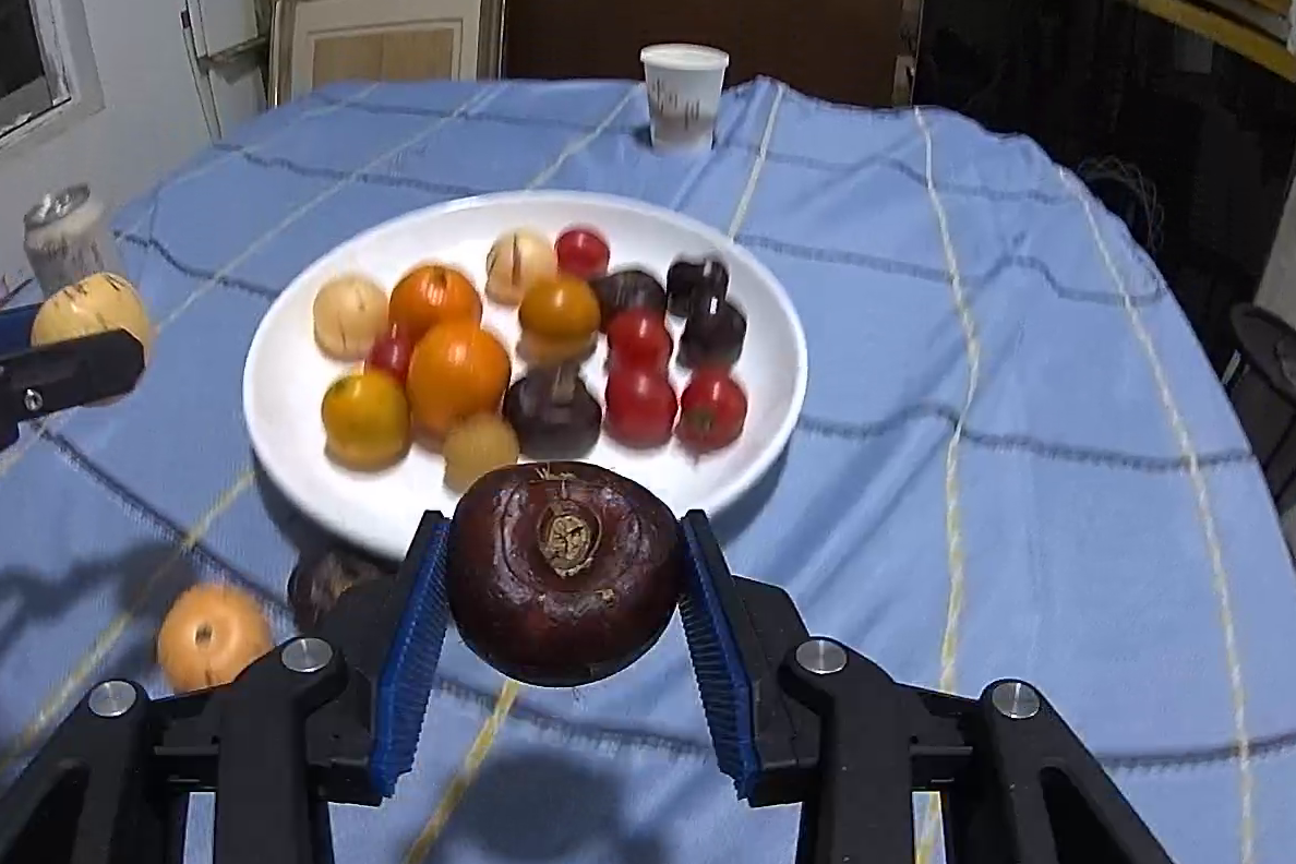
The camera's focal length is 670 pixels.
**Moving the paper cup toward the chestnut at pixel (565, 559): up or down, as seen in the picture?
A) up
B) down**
B

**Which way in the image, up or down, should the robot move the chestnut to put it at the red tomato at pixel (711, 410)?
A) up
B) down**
A

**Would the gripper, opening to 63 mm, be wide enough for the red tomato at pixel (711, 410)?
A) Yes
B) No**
A

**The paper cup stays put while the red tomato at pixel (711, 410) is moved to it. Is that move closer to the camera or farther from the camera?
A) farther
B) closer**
A

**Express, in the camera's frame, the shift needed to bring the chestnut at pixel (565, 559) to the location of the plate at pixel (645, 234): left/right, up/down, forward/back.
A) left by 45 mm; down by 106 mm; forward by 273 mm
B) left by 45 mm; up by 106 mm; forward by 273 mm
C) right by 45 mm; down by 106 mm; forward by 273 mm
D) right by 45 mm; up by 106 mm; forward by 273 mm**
D

